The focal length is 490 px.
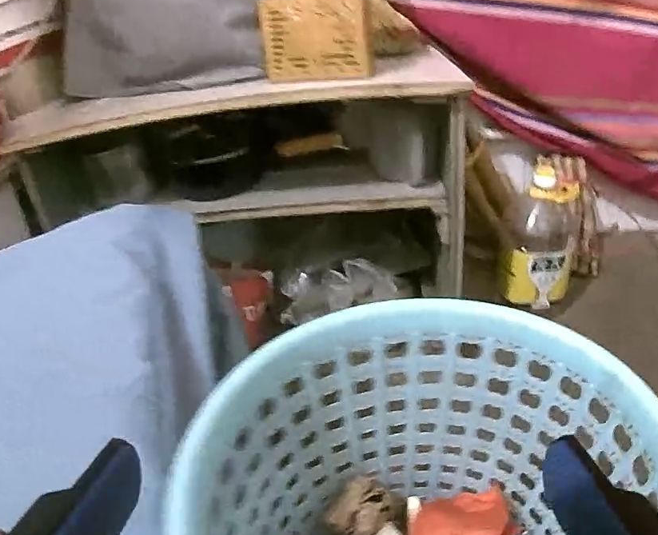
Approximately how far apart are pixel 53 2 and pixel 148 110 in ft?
1.640

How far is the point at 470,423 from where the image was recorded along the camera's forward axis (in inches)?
12.73

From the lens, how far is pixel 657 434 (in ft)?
0.648

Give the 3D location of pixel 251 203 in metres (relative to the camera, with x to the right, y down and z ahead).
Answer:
(-0.131, -0.109, 0.821)

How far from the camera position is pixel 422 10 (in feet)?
2.904

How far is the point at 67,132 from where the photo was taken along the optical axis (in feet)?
2.205

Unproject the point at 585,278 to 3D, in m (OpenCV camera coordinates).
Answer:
(0.648, 0.022, 1.126)

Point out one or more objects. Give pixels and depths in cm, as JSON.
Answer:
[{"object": "basket", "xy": [257, 409], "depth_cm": 26.1}]

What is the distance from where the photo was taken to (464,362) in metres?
0.302

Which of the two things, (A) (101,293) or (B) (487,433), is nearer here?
(B) (487,433)

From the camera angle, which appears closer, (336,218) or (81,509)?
(81,509)

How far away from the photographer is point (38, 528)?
0.067 meters

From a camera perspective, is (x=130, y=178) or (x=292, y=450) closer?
(x=292, y=450)

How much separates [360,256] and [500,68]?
19.87 inches

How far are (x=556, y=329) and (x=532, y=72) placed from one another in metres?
0.873

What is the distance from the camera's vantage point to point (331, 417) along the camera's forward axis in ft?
1.023

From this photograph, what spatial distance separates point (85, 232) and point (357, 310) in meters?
0.334

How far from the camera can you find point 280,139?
0.841 m
